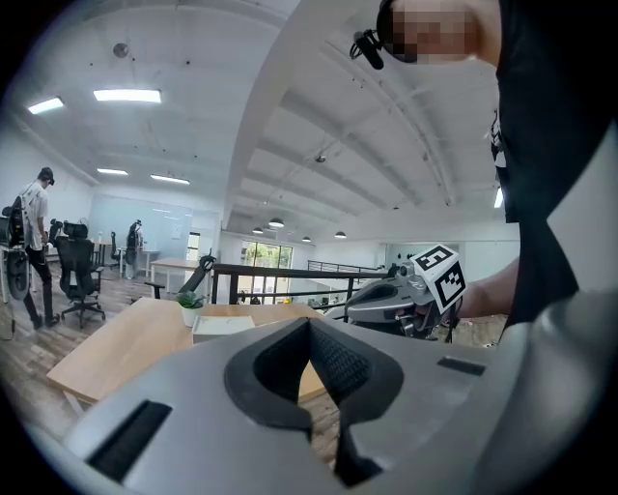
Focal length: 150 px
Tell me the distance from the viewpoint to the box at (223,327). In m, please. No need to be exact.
0.5
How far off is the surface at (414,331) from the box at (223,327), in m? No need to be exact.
0.6
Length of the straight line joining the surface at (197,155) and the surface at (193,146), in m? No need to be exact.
0.4
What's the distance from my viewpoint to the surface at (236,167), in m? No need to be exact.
1.7
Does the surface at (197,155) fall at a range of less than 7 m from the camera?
yes
